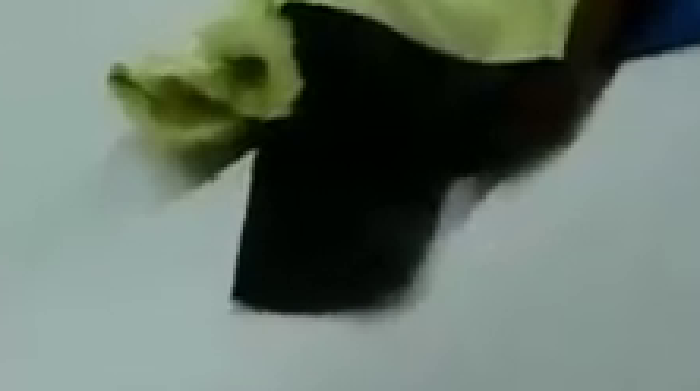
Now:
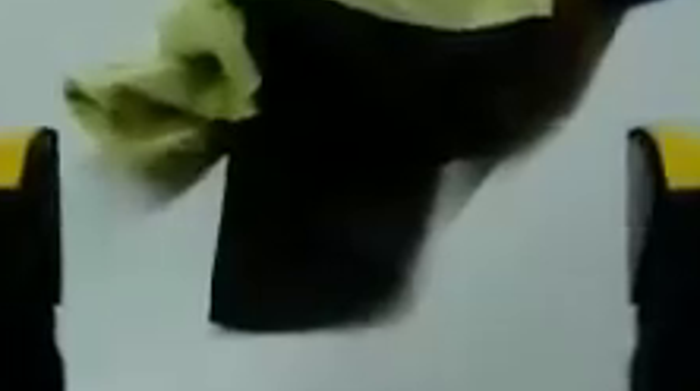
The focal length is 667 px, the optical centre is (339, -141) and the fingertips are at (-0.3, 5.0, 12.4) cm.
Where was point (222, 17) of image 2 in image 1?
[275, 26]
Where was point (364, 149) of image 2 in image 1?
[385, 158]
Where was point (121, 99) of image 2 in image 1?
[167, 88]
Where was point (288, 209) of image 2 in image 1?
[311, 204]
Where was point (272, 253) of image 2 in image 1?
[294, 243]
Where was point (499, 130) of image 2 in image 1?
[503, 154]
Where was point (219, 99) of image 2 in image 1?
[256, 99]
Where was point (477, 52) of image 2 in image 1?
[494, 84]
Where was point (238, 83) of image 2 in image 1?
[280, 86]
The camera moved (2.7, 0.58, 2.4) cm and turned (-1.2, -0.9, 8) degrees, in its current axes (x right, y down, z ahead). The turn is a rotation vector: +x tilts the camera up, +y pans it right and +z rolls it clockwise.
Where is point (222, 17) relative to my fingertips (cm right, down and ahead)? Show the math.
Match in image 1: (275, 26)
Lens distortion: small
Without the rotation = (275, 26) rotated by (1.2, 0.9, -8) degrees = (309, 18)
Parallax in x = 309 - 222 = 87 px
Pixels from centre = 309 - 339 = -30 px
Depth = (focal length * move right - pixels from centre * move ahead) / parallax = (667 * 2.7 - (-30) * 2.4) / 87 = (1800.9 - (-72)) / 87 = 1872.9 / 87 = 21.5 cm
Right of the camera ≈ -3.9 cm
Down from the camera ≈ 5.2 cm
Offset = (right, down, depth) - fingertips = (-3.9, 5.2, 21.5) - (-0.3, 5.0, 12.4) = (-3.6, 0.2, 9.1) cm
If I closed now, would that point be between the fingertips? no
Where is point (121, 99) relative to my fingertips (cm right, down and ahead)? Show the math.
Match in image 1: (167, 88)
Lens distortion: too large to triangulate
Depth by eye ≈ 21.9 cm
Right of the camera ≈ -7.8 cm
Down from the camera ≈ 8.6 cm
Offset = (right, down, depth) - fingertips = (-7.8, 8.6, 21.9) - (-0.3, 5.0, 12.4) = (-7.5, 3.6, 9.5) cm
If I closed now, would that point be between the fingertips? no
